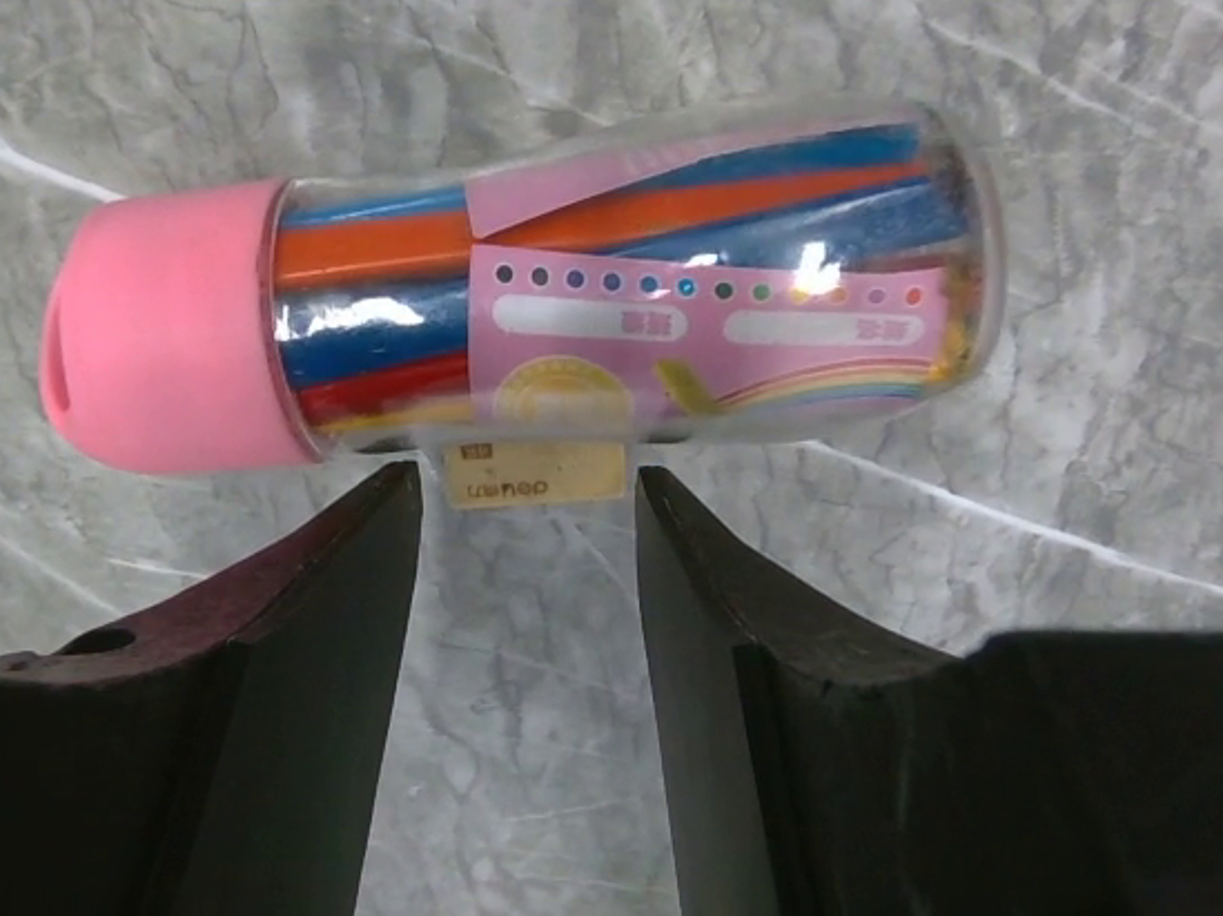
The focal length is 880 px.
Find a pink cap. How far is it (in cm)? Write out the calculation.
Position in the image: (163, 382)
Endpoints: (149, 196), (185, 472)
Size in pixels = √((185 - 149)² + (472 - 196)²) = 278 px
Actual size ≈ 3.9 cm
Distance from the camera = focal length · actual size / size in pixels = 880 · 3.9 / 278 = 12.3 cm
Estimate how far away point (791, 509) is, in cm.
17.9
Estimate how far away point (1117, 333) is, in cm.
16.3
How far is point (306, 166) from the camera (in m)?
0.144
